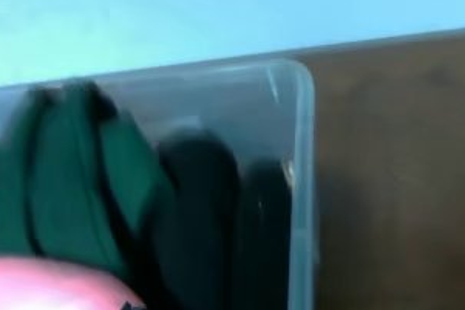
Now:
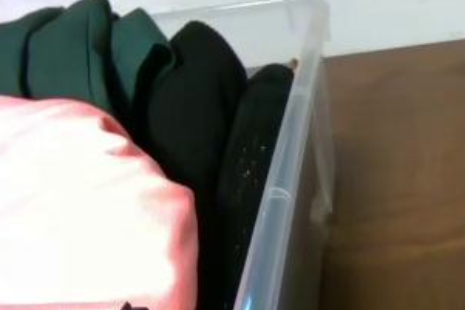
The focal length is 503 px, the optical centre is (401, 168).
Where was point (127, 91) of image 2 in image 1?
[133, 231]
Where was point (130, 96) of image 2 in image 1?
[136, 235]
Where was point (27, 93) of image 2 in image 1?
[38, 250]
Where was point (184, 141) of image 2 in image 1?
[197, 287]
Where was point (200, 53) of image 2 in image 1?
[194, 175]
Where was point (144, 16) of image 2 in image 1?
[134, 135]
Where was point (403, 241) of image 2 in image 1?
[388, 298]
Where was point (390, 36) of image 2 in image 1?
[364, 29]
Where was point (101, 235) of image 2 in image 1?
out of view
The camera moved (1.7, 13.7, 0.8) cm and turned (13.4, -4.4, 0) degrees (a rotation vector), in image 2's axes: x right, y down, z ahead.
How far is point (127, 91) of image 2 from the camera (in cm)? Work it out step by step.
Match in image 1: (133, 231)
Lens distortion: small
With the camera's turn undone = (133, 231) rotated by (-13.4, 4.4, 0) degrees = (167, 352)
Parallax in y = 352 − 91 = 261 px
Pixels from centre = 352 − 168 = 184 px
Depth = (focal length × move down − pixels from centre × move ahead) / parallax = (503 × 13.7 − 184 × 0.8) / 261 = (6891.1 − 147.2) / 261 = 6743.9 / 261 = 25.8 cm
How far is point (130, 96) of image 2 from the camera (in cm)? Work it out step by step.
Match in image 1: (136, 235)
Lens distortion: small
With the camera's turn undone = (136, 235) rotated by (-13.4, 4.4, 0) degrees = (170, 356)
Parallax in y = 356 − 96 = 260 px
Pixels from centre = 356 − 168 = 188 px
Depth = (focal length × move down − pixels from centre × move ahead) / parallax = (503 × 13.7 − 188 × 0.8) / 260 = (6891.1 − 150.4) / 260 = 6740.7 / 260 = 25.9 cm
